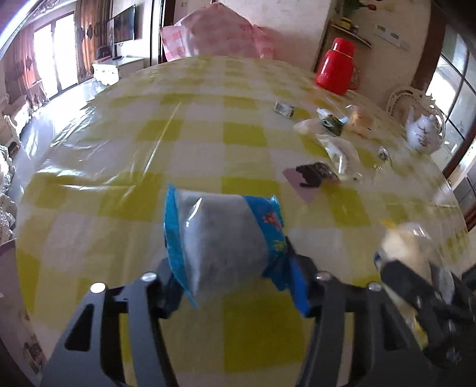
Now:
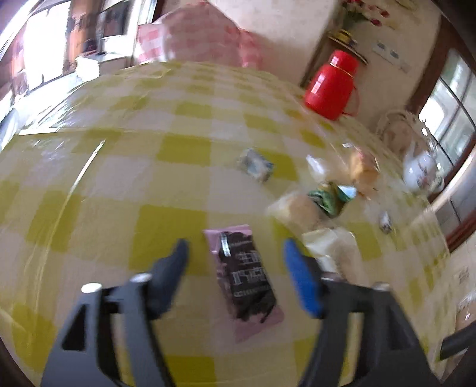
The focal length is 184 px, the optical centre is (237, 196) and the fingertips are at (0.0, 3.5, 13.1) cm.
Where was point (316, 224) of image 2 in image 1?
[324, 133]
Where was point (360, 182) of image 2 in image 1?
[357, 125]
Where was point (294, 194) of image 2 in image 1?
[309, 120]
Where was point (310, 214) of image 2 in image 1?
[320, 129]
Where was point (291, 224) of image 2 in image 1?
[308, 132]
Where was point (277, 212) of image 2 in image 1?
[299, 128]
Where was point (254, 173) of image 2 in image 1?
[283, 112]
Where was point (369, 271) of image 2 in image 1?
[369, 171]
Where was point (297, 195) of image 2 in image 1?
[311, 120]
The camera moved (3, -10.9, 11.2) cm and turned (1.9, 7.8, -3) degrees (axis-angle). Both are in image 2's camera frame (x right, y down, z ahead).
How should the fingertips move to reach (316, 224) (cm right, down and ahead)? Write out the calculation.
Match in image 1: (324, 133)
Lens distortion: too large to triangulate
Depth ≈ 15.9 cm
Right of the camera ≈ 7.4 cm
Down from the camera ≈ 2.6 cm
Offset = (right, down, depth) - fingertips = (7.4, 2.6, 15.9) - (0.0, 3.5, 13.1) = (7.4, -0.9, 2.8) cm
Between the fingers? no
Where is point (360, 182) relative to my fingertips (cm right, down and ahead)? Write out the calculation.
Match in image 1: (357, 125)
Lens distortion: too large to triangulate
Depth ≈ 24.4 cm
Right of the camera ≈ 19.5 cm
Down from the camera ≈ -2.3 cm
Offset = (right, down, depth) - fingertips = (19.5, -2.3, 24.4) - (0.0, 3.5, 13.1) = (19.5, -5.8, 11.3) cm
Between the fingers? no
